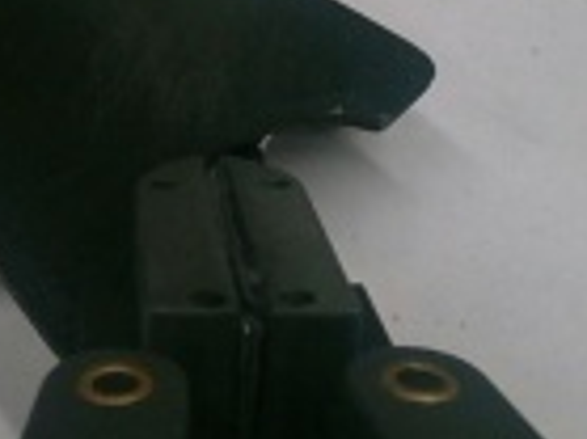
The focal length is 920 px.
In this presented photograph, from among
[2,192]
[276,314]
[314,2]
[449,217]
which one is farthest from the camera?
[449,217]

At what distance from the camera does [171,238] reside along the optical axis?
0.267 feet

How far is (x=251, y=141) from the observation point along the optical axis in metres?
0.106

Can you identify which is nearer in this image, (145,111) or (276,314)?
(276,314)

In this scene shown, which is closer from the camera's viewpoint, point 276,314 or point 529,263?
point 276,314

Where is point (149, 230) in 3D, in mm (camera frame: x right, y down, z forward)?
(-13, 1, 83)

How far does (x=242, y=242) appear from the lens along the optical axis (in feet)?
0.276

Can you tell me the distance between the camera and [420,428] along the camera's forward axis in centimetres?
6.5

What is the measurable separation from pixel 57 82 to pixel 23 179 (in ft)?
0.067

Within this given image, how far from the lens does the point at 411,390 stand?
70 millimetres

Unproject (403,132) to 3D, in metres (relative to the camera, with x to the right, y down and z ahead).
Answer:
(0.017, -0.014, 0.152)

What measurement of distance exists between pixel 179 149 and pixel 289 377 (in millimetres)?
37

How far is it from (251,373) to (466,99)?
3.80 inches

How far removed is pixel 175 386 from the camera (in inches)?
2.56

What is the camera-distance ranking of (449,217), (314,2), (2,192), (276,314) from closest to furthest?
(276,314) → (2,192) → (314,2) → (449,217)

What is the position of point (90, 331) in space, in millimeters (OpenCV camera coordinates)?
(-20, 11, 90)

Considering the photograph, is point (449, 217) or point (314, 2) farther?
point (449, 217)

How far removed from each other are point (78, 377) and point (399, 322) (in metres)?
0.075

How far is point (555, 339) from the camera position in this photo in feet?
0.455

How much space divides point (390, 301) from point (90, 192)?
2.13 inches

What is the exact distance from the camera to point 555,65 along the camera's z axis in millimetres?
166

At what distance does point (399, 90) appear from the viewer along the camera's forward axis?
0.397 ft
